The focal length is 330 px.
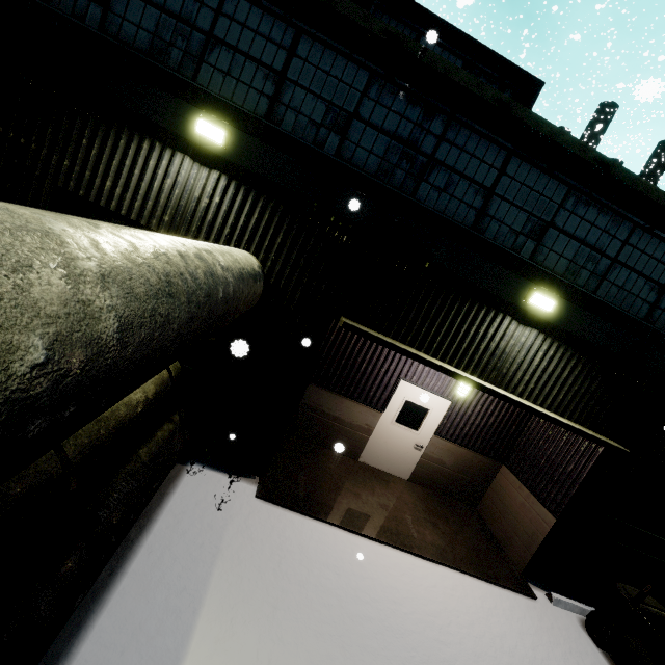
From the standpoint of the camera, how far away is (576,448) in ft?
23.9

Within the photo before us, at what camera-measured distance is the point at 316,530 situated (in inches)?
231

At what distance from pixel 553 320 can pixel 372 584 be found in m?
5.52

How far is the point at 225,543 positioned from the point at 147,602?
1236mm

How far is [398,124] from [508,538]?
9.18 meters

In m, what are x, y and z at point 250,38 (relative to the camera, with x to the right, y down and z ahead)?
(-1.25, -4.48, 5.08)

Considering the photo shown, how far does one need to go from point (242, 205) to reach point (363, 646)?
654cm

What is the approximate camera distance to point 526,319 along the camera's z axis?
6.08 meters

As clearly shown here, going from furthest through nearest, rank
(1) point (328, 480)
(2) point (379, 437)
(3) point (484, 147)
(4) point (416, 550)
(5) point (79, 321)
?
(2) point (379, 437), (1) point (328, 480), (4) point (416, 550), (3) point (484, 147), (5) point (79, 321)

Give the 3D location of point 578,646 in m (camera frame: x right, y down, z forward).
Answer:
(4.50, 5.75, 6.09)

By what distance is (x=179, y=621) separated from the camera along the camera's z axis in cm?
369

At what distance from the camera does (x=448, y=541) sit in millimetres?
7191

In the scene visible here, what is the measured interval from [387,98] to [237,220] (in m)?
3.11

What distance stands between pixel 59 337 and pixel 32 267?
0.23 meters

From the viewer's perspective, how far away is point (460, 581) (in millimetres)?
6309

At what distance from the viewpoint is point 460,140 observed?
5.54 metres

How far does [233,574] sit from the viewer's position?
4469 mm

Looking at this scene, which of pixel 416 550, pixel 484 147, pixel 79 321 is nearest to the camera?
pixel 79 321

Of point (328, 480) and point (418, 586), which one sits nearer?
point (418, 586)

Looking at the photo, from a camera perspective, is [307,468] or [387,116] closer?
[387,116]

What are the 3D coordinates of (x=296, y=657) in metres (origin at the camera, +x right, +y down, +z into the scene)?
(-0.42, 3.78, 3.88)

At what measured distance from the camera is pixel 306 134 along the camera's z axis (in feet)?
17.7

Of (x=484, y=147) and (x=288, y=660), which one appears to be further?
(x=484, y=147)
